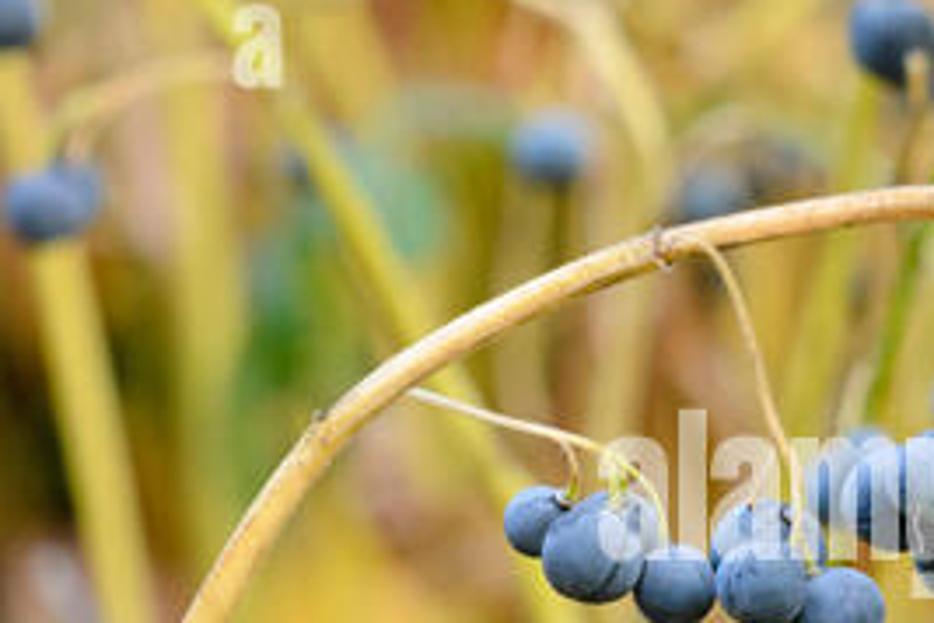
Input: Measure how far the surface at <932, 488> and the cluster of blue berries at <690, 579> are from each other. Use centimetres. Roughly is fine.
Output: approx. 2 cm
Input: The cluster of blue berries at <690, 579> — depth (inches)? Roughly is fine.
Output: approx. 10 in
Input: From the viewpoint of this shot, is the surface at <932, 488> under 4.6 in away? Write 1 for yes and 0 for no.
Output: 0
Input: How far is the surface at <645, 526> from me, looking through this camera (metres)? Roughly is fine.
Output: approx. 0.24 m
